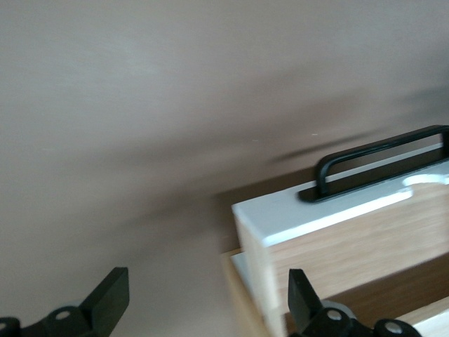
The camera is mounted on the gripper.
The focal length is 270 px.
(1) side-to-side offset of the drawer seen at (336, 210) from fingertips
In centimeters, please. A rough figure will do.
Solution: I'd say 11 centimeters right.
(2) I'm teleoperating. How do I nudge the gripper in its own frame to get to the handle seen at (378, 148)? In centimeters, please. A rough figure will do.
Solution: You'd move 16 centimeters right, 8 centimeters up and 12 centimeters forward.
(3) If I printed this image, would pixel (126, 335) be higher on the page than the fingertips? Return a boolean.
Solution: False.
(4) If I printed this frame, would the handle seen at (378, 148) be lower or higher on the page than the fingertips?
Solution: In the frame, the handle seen at (378, 148) appears higher than the fingertips.
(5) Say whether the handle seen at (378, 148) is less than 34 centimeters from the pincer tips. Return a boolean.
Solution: true
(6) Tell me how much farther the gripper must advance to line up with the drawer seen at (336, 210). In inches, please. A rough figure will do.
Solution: 3 inches forward.
